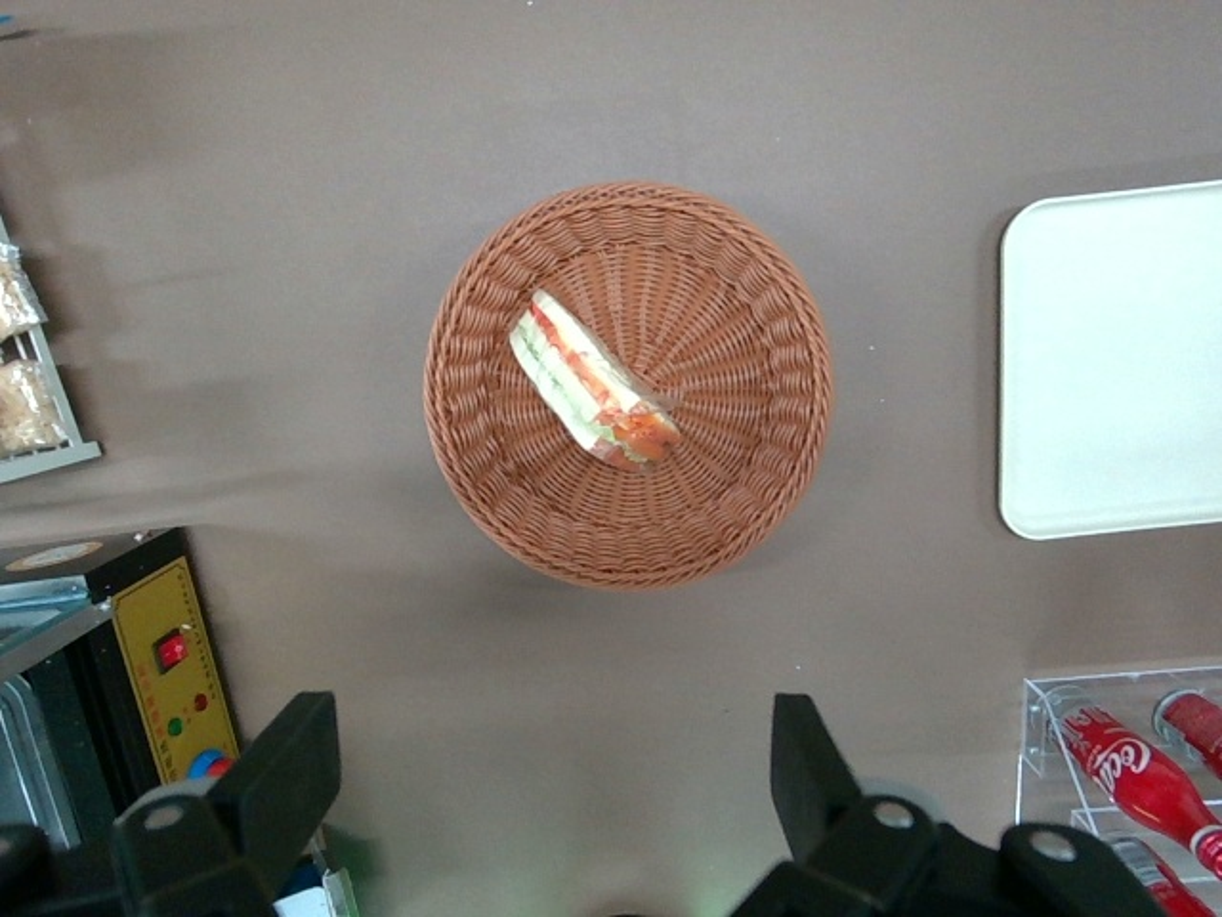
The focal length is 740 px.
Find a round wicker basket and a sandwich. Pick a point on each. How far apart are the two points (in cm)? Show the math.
Round wicker basket: pixel (745, 497), depth ≈ 57.0 cm
Sandwich: pixel (594, 379), depth ≈ 47.6 cm
Difference across the image ≈ 13.8 cm
Depth difference = 57.0 − 47.6 = 9.4 cm
Straight-line distance = √(difference across the image² + depth difference²) = √(13.8² + 9.4²) = 16.7 cm
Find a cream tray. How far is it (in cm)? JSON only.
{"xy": [1117, 365], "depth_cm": 57.5}
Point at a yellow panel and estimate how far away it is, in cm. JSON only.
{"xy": [163, 660], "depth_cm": 55.8}
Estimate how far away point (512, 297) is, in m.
0.555
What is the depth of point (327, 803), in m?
0.145
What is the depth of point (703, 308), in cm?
56.0
